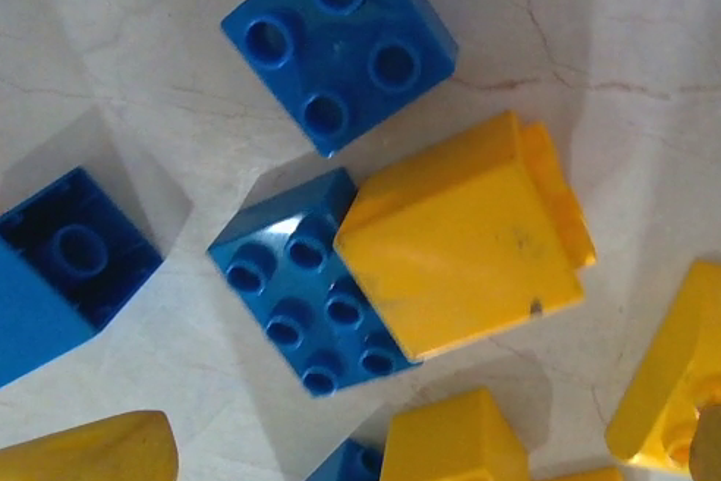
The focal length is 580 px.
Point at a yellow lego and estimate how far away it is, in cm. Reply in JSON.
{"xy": [465, 242], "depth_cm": 10.5}
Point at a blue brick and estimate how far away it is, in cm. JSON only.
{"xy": [340, 34], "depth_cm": 10.2}
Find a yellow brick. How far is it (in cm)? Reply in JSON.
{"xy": [455, 467], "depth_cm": 14.5}
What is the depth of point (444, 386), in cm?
16.5
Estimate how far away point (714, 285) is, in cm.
13.5
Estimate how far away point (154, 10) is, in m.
0.122
